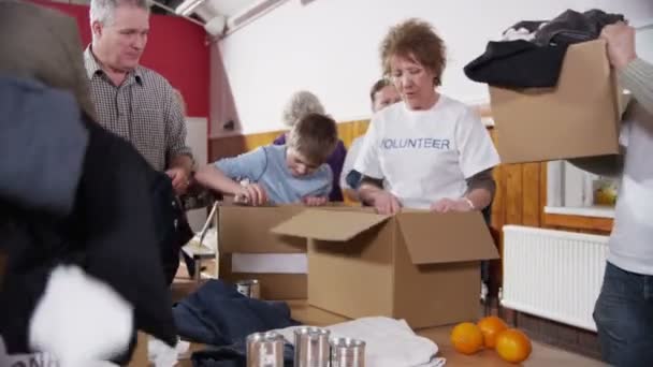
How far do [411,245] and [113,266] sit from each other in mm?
886

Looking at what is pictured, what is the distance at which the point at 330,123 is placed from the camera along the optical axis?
2062 mm

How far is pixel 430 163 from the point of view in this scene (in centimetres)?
179

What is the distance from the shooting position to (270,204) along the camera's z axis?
5.81 feet

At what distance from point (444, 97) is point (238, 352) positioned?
1147mm

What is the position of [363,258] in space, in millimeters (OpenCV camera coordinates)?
(85, 171, 1425)

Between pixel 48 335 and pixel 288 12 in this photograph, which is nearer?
pixel 48 335

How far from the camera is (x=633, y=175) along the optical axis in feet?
5.10

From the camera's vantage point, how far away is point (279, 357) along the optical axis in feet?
3.02

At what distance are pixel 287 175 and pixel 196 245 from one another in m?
0.41

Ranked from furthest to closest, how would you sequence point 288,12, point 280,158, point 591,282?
point 288,12 > point 591,282 > point 280,158

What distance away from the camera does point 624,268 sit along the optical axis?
155 cm

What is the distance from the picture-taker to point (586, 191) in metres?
3.22

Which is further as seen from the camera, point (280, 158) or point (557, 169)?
point (557, 169)

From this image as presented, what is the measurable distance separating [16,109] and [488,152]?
1.45 metres

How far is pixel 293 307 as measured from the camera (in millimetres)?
1570

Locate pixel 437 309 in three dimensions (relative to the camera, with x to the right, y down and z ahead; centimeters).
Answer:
(25, 29, 142)

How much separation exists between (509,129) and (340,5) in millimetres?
4043

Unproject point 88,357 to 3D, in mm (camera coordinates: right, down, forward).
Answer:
(-202, 148, 529)

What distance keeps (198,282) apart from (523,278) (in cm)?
220

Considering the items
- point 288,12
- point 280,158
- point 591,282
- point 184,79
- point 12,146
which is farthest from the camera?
point 184,79

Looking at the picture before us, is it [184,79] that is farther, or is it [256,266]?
[184,79]

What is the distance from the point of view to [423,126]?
71.8 inches
